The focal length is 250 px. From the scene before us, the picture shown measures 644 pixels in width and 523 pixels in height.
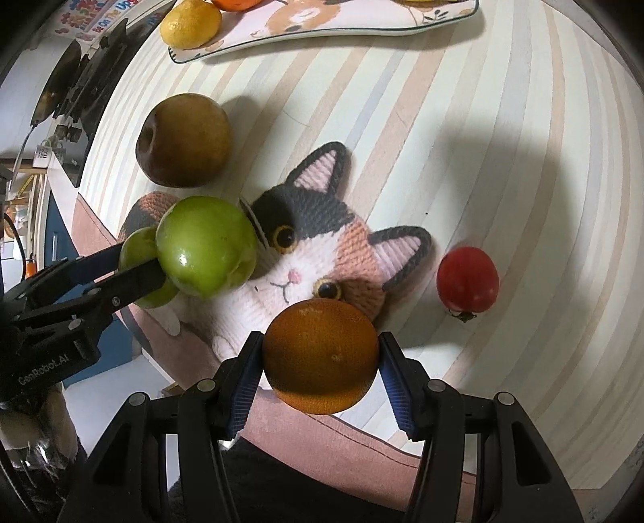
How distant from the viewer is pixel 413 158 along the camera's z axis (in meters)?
0.116

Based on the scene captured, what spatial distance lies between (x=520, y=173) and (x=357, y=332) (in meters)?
0.126

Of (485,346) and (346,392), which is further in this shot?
(485,346)

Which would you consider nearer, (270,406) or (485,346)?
(485,346)

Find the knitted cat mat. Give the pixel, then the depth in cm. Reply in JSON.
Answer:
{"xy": [306, 258], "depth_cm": 14.0}

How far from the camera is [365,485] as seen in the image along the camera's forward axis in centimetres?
14.6

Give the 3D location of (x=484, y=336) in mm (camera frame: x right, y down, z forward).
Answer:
(91, 35, 114)

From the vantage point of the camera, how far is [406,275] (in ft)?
0.409

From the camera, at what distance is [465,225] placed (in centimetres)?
11.2

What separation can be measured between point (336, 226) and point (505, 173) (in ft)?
0.339

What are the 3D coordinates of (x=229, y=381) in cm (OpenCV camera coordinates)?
(-3.1, 3.6, 7.5)

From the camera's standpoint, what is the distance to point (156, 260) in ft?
0.404

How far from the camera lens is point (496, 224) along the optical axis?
0.350ft

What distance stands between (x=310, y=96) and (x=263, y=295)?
13.1cm

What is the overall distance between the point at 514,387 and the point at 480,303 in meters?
0.079

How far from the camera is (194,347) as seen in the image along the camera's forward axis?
0.177 meters

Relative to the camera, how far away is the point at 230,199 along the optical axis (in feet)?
0.499
